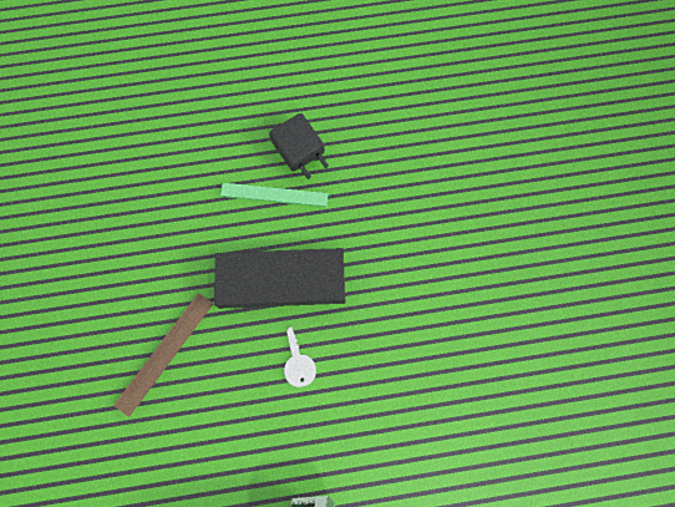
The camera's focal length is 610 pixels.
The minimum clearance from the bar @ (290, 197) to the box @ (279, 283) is 4.4cm.
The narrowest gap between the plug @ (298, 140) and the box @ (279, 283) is 6.8cm.
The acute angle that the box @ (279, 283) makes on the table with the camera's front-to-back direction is 88°.
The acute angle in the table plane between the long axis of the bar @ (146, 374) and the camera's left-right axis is 56°.
